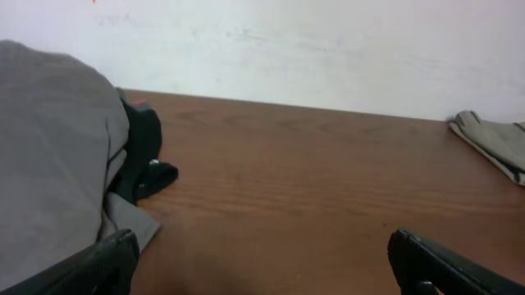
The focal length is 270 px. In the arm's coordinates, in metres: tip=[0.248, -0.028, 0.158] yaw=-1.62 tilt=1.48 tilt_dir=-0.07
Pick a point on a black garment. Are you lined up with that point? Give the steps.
Black garment: pixel (144, 174)
Spot straight below the gripper: below the picture
Offset right in the picture ≈ -0.122 m
Offset up in the picture ≈ 0.201 m
Picture right, in the arm's axes = (cos(yaw), sin(yaw)) = (cos(-1.62), sin(-1.62)) = (-0.049, -0.999)
Picture up, in the arm's axes = (-sin(yaw), cos(yaw)) = (0.999, -0.049)
Move = offset right × picture right + offset up × picture up = -0.122 × (-0.049, -0.999) + 0.201 × (0.999, -0.049) = (0.207, 0.112) m
Target = tip + move = (0.248, -0.028) + (0.207, 0.112) = (0.455, 0.084) m
Length of the move = √(0.207² + 0.112²) = 0.235 m
Lined up (within 0.02 m)? 0.235 ≥ 0.02, so no
